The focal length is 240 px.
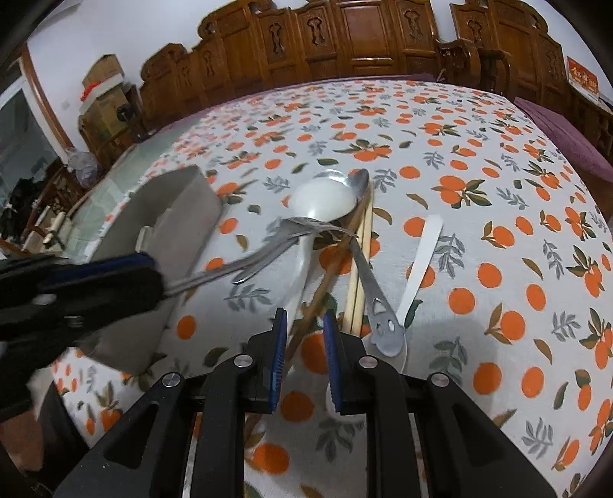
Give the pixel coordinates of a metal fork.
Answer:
(268, 245)

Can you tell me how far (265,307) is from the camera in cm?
16.0

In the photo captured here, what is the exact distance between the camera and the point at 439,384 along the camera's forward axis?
61 millimetres

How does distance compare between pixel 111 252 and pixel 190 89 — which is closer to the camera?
pixel 111 252

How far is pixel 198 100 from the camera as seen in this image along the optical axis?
3.940 ft

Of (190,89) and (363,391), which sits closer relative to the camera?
(363,391)

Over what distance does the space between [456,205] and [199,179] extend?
233mm

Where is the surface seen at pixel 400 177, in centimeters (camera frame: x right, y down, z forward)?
(9.2, -7.8, 20.4)

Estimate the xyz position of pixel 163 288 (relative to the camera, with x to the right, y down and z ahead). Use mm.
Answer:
(-55, 12, 80)

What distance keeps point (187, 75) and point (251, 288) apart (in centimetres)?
173.0

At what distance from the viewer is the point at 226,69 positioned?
1016mm

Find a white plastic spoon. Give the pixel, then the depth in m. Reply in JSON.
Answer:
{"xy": [322, 197], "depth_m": 0.171}

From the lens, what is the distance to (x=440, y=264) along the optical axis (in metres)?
0.144

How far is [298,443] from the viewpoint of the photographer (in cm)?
10.2

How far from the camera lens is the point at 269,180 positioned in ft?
0.825

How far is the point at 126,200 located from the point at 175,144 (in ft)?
0.694

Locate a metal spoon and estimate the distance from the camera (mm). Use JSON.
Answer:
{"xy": [370, 280], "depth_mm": 147}

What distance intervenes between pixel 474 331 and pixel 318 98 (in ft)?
1.592

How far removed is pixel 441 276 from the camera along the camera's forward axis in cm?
13.9

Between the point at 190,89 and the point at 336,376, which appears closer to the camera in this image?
the point at 336,376
